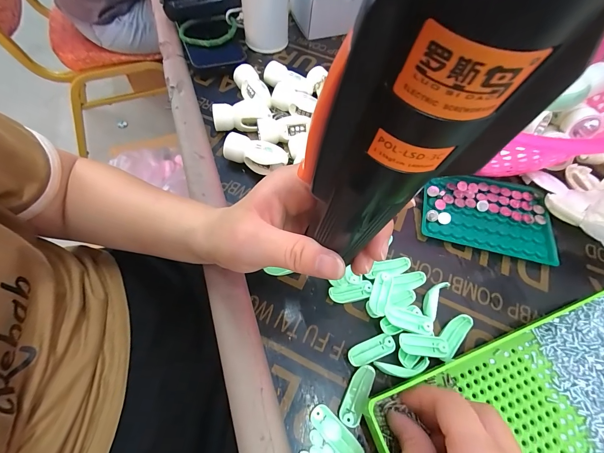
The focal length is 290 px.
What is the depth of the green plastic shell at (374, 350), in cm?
23.1
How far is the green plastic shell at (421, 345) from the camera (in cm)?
22.8
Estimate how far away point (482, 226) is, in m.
0.295
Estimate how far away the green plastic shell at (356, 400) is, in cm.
21.3
